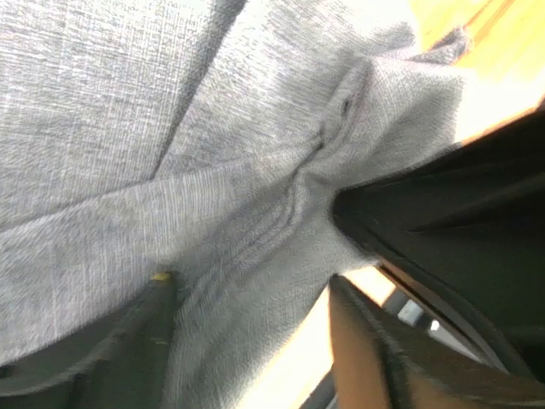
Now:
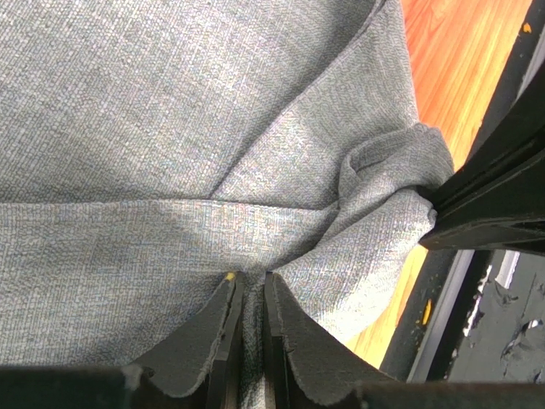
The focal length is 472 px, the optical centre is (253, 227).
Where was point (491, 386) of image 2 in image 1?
on the gripper
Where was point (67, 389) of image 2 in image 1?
on the gripper
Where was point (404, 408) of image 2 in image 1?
on the gripper
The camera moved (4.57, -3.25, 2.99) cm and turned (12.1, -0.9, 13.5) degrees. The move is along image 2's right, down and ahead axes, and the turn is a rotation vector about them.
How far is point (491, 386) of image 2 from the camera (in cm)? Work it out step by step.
Same point in image 1: it moves with the camera, so can't triangulate
Depth ~ 3.3 cm
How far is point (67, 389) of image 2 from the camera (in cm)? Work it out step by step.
Same point in image 1: it moves with the camera, so can't triangulate
Depth ~ 3.3 cm
